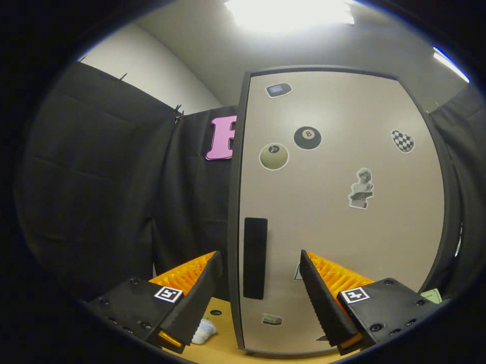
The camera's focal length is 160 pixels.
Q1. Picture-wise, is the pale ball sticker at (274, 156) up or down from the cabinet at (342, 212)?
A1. Up

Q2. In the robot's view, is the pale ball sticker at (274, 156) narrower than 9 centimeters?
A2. Yep

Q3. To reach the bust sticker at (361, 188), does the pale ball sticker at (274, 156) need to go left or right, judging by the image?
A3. Right

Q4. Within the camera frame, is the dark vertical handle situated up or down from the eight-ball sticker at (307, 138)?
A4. Down

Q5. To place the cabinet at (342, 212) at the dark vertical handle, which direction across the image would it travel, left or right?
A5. Left

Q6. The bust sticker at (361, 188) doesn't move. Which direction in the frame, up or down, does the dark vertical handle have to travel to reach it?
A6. Up

